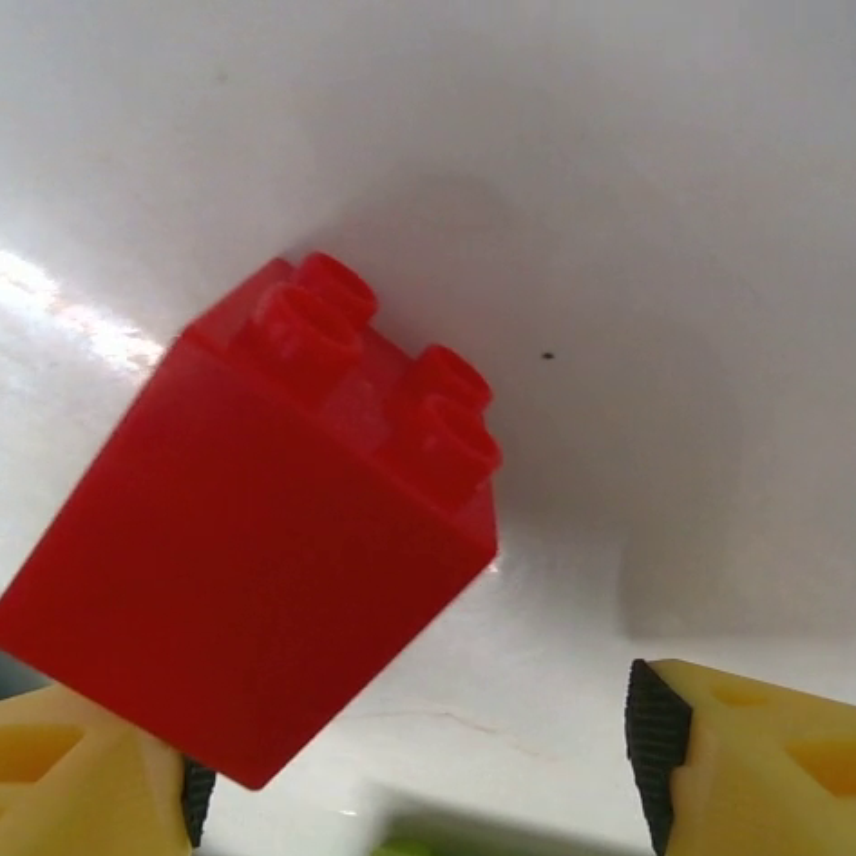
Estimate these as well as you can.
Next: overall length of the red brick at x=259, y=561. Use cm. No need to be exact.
5 cm
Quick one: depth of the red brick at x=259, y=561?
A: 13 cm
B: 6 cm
B
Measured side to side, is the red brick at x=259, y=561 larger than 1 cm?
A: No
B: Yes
B
